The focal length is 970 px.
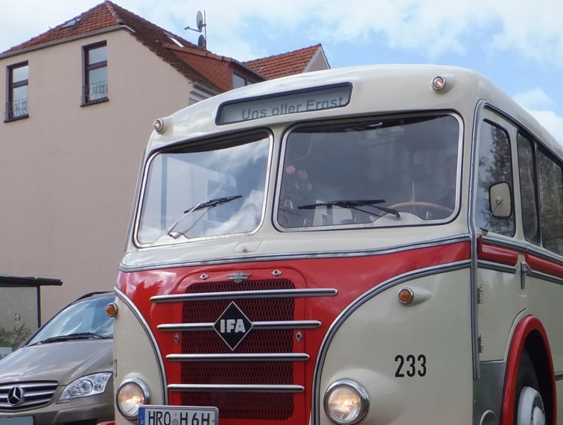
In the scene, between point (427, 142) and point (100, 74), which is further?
point (100, 74)

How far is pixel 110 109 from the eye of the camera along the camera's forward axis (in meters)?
29.9

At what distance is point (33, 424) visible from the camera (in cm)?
951

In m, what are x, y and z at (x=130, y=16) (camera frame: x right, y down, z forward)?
(-5.01, -6.51, 32.72)

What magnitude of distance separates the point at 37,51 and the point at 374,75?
2732cm

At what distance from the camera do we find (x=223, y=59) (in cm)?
3008

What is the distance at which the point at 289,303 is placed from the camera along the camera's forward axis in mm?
5660

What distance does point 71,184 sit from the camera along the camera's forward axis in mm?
30626

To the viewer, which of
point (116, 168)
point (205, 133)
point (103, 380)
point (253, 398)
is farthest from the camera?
point (116, 168)

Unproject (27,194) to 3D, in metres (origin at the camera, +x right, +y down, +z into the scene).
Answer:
(-8.23, -0.58, 31.64)

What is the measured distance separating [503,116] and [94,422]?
17.2 ft

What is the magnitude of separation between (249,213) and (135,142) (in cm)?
2318

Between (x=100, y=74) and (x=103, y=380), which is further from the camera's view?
(x=100, y=74)

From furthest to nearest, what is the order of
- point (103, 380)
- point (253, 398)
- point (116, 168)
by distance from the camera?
point (116, 168) > point (103, 380) > point (253, 398)

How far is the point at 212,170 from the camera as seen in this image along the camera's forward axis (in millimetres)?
6681

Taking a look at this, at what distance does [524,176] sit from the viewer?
711 cm

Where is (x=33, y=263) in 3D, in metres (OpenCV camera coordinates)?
(-7.93, 1.64, 31.20)

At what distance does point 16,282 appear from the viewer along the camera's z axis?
951 inches

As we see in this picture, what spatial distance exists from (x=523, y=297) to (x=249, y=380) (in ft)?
6.97

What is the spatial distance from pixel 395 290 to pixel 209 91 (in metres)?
23.9

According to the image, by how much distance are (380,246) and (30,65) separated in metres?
28.4

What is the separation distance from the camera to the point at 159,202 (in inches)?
273

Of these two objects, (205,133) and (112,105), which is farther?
(112,105)
